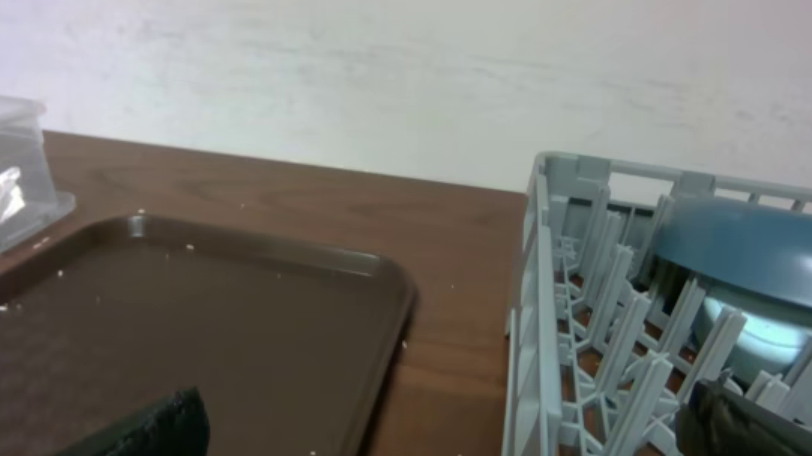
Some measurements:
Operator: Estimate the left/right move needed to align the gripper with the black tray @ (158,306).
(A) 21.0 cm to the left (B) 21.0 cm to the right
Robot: A
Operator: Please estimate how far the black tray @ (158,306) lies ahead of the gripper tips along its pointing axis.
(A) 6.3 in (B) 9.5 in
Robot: B
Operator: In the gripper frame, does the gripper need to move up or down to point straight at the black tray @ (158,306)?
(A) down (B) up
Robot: A
